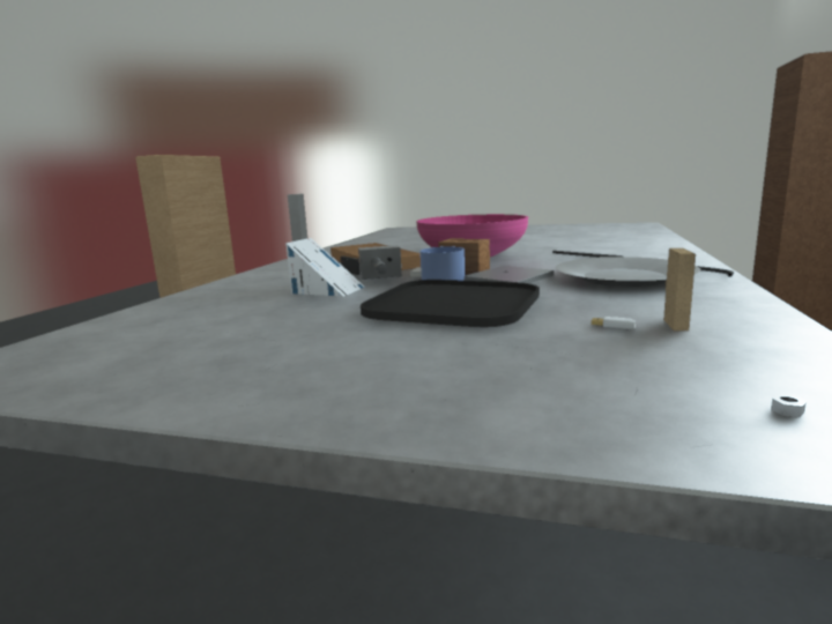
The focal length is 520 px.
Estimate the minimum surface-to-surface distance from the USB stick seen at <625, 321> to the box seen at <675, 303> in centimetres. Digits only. 3
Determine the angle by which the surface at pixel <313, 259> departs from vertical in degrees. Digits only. 50
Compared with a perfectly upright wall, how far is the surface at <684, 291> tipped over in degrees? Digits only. 0
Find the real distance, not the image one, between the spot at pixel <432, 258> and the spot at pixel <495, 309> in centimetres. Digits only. 19
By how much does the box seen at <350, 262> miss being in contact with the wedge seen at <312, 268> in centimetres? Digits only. 8
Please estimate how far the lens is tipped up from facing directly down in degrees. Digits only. 75
